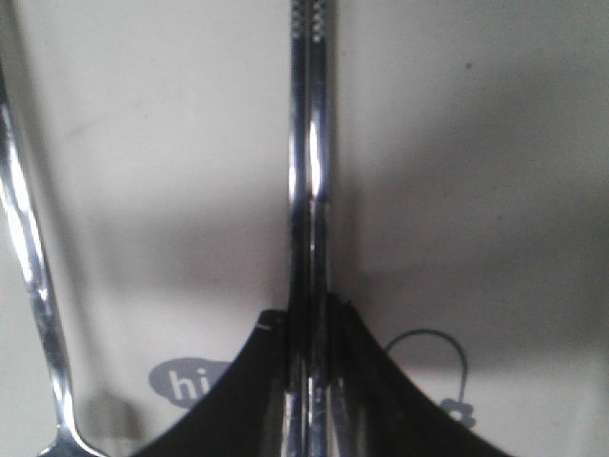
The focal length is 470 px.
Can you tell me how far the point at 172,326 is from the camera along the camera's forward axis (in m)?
0.129

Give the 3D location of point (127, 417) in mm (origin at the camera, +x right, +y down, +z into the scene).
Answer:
(-52, 60, 141)

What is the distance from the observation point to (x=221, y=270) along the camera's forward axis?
12.2 centimetres

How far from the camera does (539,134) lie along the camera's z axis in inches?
4.14

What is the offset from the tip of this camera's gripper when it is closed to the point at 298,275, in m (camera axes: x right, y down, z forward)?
(-0.004, -0.017, 0.001)

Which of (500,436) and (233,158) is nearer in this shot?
(233,158)

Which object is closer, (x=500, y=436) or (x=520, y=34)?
(x=520, y=34)

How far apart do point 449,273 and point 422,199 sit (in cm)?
2.1

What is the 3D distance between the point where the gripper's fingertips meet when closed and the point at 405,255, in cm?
3.2

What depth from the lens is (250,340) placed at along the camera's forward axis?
9.6 cm

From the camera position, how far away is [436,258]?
4.60 inches

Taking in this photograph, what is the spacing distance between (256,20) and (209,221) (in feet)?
0.158

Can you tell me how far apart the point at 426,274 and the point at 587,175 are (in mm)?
42

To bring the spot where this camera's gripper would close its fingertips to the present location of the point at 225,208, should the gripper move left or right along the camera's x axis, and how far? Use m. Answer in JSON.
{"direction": "left", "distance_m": 0.022}

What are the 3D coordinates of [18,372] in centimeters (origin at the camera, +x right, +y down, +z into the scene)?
(-8.3, 4.5, 13.8)

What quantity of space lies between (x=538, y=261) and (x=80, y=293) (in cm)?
11.8

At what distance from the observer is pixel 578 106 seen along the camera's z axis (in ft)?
0.336

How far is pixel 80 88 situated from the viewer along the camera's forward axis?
0.356ft

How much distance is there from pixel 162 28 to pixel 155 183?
3.6cm

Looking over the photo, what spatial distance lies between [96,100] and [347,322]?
77 millimetres

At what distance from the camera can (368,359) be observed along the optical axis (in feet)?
0.286

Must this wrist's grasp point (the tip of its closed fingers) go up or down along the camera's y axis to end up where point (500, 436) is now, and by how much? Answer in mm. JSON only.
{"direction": "down", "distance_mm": 30}

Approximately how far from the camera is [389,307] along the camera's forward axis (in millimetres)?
122

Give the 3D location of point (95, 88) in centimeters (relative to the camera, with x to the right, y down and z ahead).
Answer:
(-4.7, -3.0, 10.8)
